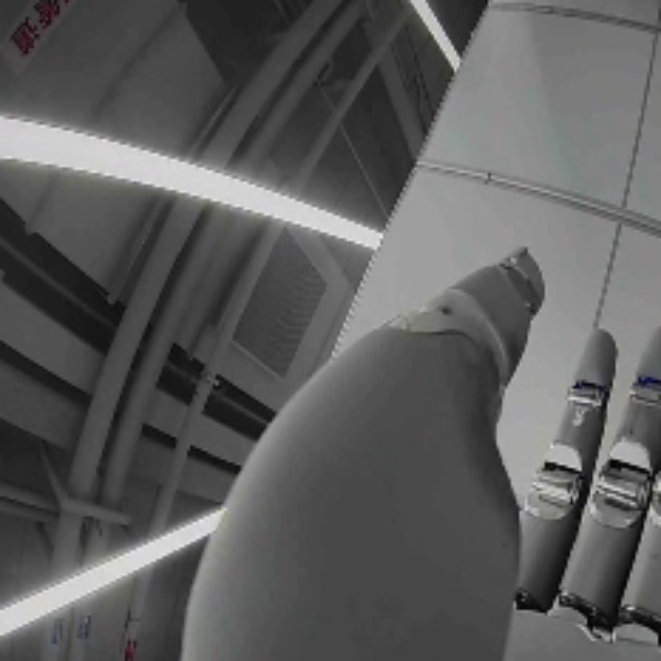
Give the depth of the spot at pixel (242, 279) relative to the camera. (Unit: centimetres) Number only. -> 240.2
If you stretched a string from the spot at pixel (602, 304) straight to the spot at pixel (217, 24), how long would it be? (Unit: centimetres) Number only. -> 245.7
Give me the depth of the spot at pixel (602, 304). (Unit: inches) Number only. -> 36.4
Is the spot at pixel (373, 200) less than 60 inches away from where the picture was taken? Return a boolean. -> False
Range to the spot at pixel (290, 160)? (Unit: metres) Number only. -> 2.737
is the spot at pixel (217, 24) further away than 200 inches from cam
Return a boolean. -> False
